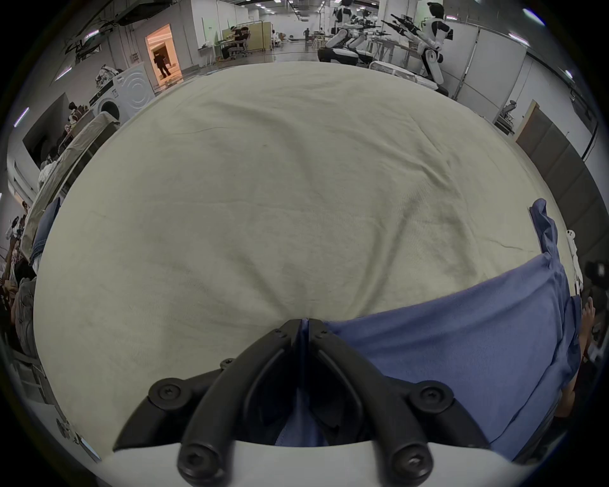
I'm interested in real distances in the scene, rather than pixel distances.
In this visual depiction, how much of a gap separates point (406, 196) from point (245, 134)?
0.583 feet

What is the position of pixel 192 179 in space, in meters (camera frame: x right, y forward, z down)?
(-0.106, 0.142, -0.062)

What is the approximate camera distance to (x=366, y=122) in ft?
0.63

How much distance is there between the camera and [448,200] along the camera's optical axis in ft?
0.46

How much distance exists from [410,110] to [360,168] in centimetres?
25.5

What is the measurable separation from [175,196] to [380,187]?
0.594 feet

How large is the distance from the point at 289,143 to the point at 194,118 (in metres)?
0.20

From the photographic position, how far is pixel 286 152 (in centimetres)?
15.5

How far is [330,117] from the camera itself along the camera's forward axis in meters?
0.19

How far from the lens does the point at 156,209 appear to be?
12.8 centimetres

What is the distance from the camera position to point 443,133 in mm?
212

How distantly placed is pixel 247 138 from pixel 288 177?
0.267ft

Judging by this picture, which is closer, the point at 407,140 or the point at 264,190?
the point at 264,190

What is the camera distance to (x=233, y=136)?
0.17 metres

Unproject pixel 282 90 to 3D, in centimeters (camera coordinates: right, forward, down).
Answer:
(-4.0, 24.8, -28.1)

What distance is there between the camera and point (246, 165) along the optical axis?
14.7 cm

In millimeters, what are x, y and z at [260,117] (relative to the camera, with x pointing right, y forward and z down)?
(-56, 191, -163)

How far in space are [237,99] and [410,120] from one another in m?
0.29

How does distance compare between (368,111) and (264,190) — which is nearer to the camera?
(264,190)

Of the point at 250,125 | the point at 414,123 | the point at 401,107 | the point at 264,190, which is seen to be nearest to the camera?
the point at 264,190

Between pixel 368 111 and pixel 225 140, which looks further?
pixel 368 111

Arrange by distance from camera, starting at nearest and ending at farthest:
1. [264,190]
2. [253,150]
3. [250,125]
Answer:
[264,190] < [253,150] < [250,125]

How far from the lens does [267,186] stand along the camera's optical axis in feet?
0.45
